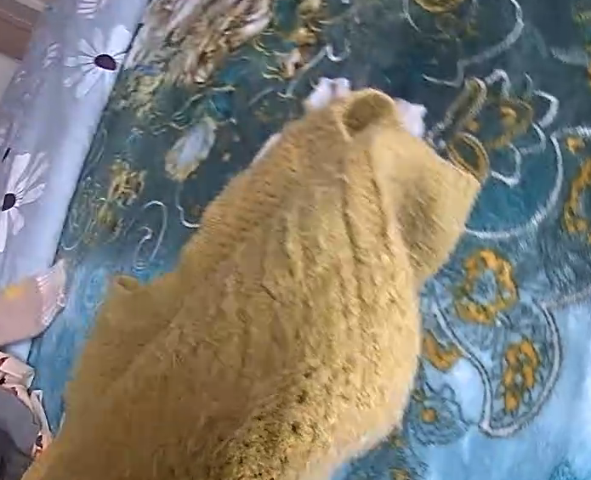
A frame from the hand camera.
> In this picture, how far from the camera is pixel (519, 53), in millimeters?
Approximately 297 mm.
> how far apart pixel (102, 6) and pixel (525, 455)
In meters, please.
I'd say 0.931 m.
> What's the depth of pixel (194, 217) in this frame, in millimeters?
Looks like 468 mm.
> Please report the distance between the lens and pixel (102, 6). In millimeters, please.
Roughly 839 mm from the viewpoint.
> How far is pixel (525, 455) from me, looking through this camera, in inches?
8.1 in or so.
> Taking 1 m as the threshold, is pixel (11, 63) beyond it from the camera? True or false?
True.
